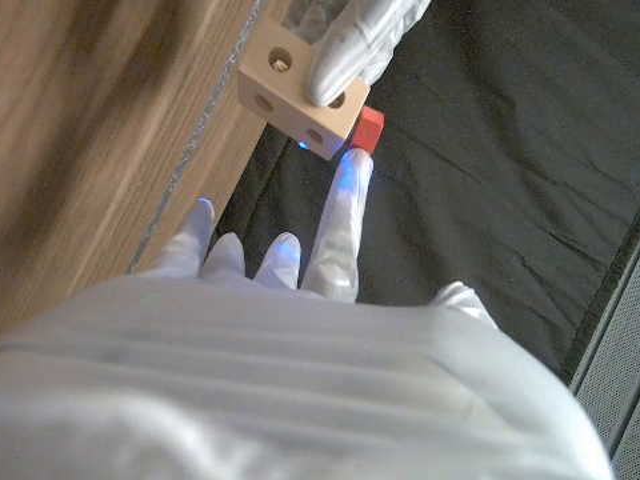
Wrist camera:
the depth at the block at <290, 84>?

5.6 in

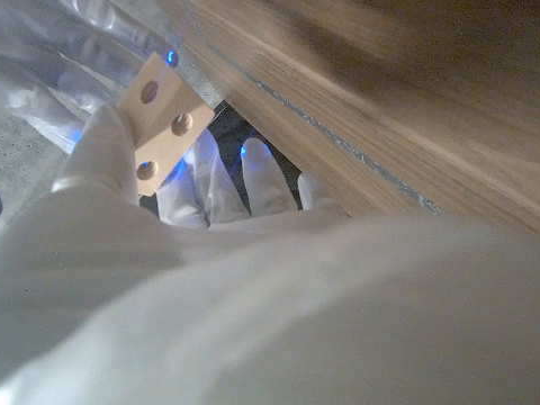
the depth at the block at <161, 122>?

4.6 in

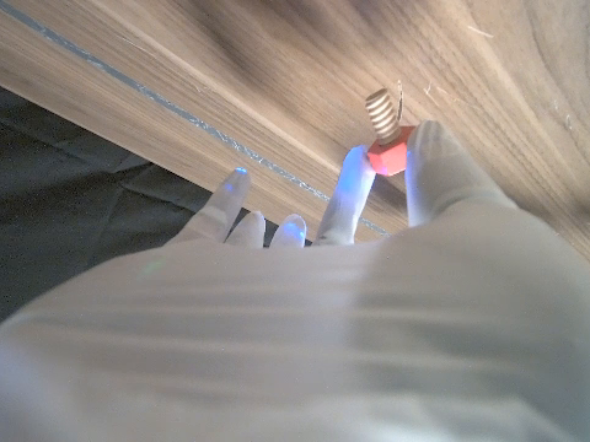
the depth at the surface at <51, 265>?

17.3 in

